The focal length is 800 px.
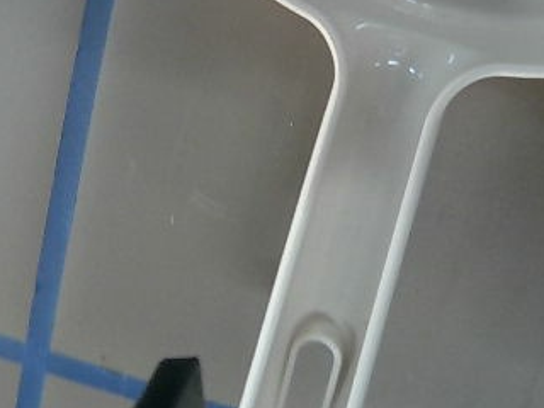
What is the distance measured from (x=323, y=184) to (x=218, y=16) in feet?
0.282

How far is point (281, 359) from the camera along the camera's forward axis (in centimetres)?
21.8

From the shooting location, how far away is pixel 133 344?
12.39 inches

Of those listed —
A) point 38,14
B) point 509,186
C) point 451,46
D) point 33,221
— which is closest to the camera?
point 451,46

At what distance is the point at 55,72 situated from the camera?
29.4 centimetres

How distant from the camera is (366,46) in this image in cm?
22.7

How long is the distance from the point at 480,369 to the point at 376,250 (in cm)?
9.6

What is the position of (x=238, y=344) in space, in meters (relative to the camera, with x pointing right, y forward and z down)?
(-0.012, 0.305, 0.053)

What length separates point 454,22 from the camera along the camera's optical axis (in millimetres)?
251

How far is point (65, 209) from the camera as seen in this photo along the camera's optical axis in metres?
0.307

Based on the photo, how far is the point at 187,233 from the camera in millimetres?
299

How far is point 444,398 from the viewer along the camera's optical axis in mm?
295

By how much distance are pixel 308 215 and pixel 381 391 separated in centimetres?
10.7

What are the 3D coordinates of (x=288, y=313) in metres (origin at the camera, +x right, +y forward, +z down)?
(0.005, 0.218, 0.030)

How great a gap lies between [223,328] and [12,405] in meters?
0.094

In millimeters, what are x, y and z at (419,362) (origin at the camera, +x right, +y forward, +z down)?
(55, 293, 59)

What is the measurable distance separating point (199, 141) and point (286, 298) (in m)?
0.090

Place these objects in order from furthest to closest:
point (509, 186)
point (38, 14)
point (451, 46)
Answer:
point (38, 14) → point (509, 186) → point (451, 46)

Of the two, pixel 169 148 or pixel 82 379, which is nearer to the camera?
pixel 169 148

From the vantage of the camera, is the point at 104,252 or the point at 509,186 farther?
the point at 104,252

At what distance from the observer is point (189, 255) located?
0.987 ft

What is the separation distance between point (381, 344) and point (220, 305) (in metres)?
0.062

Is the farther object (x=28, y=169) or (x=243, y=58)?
(x=28, y=169)
